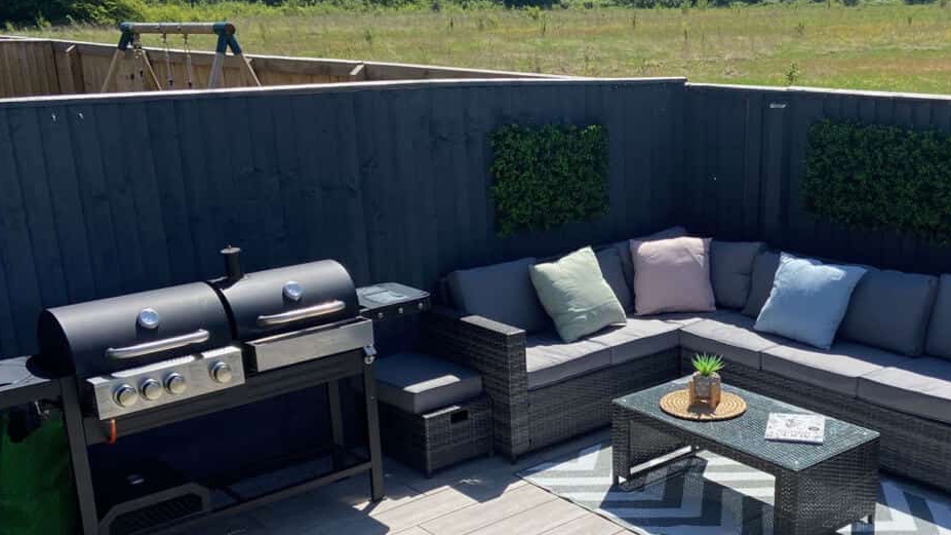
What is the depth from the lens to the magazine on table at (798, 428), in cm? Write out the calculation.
Edges: (765, 426), (825, 429)
True size across the line of sight: about 29.0 cm
Apparent size = sqrt((825 - 765)^2 + (429 - 426)^2) = 60 px
Focal length: about 990 px
Depth = focal length * true size / apparent size = 990 * 29.0 / 60 = 478.5 cm
